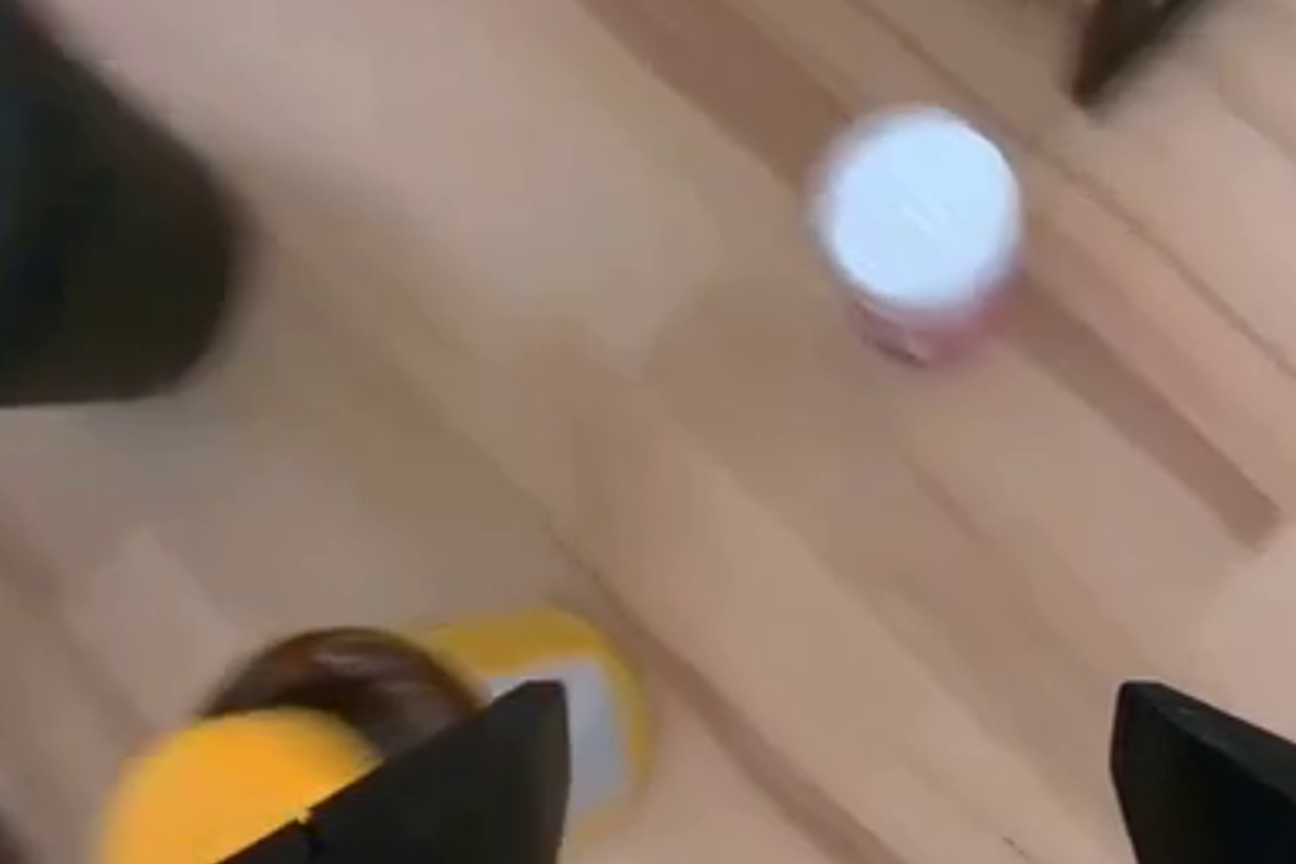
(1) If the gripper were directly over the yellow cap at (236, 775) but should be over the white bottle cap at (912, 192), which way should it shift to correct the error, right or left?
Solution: Right
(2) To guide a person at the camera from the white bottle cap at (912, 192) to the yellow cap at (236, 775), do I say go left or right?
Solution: Left
